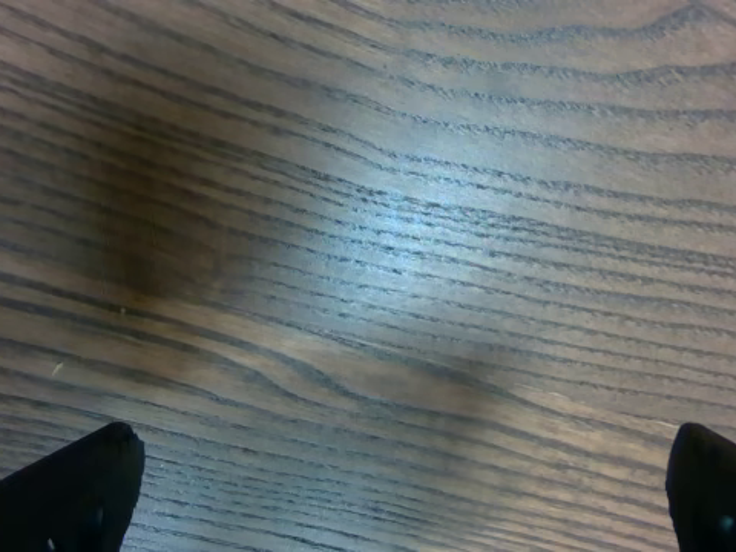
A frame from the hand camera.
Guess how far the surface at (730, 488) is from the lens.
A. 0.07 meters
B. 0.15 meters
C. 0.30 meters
A.

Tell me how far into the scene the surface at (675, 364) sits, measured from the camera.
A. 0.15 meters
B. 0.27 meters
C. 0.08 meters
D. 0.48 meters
A.

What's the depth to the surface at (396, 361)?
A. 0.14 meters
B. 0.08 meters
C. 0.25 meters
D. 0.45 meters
A.

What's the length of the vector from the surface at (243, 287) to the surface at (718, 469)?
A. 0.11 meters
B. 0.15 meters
A.

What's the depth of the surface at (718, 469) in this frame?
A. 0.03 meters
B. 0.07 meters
B.

